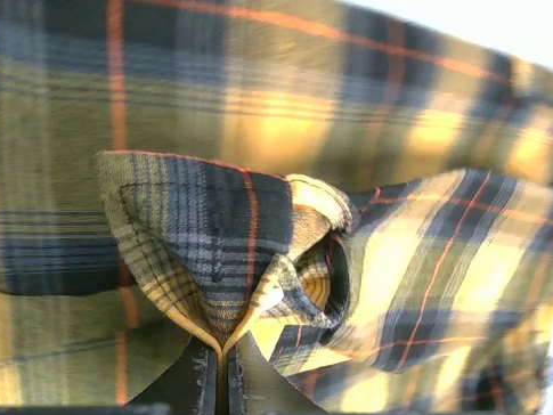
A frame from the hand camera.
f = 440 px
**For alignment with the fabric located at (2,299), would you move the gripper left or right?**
Left

